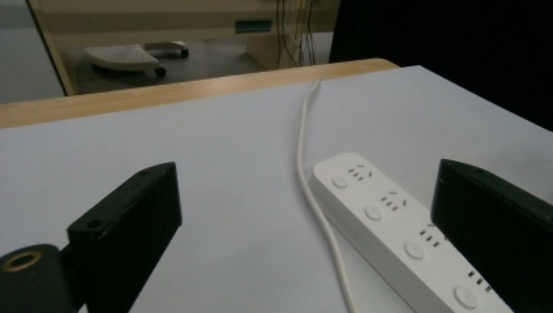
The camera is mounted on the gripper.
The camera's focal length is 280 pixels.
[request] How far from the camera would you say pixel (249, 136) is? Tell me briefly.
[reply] I'd estimate 353 millimeters.
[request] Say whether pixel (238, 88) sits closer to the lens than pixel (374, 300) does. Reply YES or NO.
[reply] NO
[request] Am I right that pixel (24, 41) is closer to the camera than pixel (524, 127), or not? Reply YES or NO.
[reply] NO
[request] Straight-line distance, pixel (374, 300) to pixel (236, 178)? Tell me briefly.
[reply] Somewhere around 167 millimeters.
